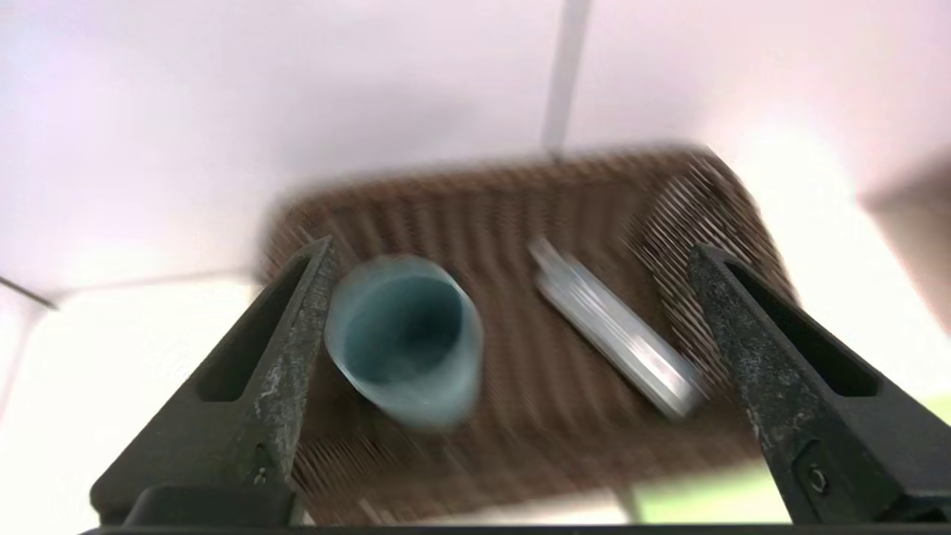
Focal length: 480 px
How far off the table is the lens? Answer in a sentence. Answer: The camera is at 34.7 centimeters.
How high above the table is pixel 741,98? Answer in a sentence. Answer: Its height is 12.5 centimeters.
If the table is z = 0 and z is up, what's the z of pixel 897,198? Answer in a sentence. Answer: It's 0.0 centimeters up.
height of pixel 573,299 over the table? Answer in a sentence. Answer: Its height is 2.4 centimeters.
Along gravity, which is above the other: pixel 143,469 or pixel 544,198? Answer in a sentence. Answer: Pixel 143,469 is higher.
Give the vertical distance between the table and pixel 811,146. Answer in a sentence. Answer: It's 7.2 centimeters up.
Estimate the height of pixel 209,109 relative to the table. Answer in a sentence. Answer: It's 16.1 centimeters up.
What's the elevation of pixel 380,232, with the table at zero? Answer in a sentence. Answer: It's 6.0 centimeters up.
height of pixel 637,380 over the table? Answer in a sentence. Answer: Its height is 1.9 centimeters.
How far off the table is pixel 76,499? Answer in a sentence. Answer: It's 0.0 centimeters up.
